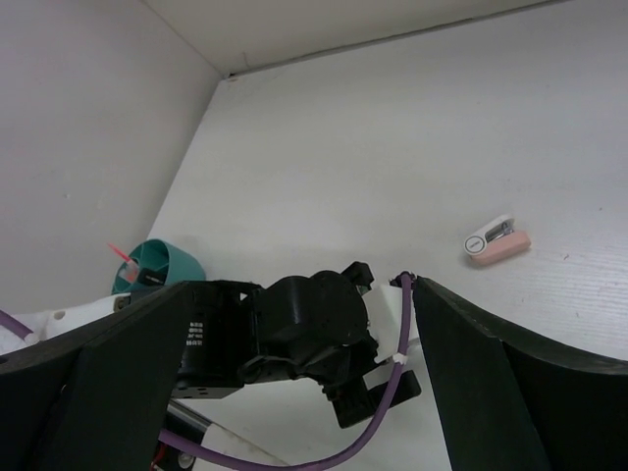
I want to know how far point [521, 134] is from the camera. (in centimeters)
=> around 49.6 centimeters
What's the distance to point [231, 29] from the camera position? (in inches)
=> around 33.5 inches
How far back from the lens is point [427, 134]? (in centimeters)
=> around 57.5 centimeters
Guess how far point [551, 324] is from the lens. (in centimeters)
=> around 39.4 centimeters
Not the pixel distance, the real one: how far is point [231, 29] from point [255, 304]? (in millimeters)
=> around 771 millimeters
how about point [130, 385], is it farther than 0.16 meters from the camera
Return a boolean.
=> false
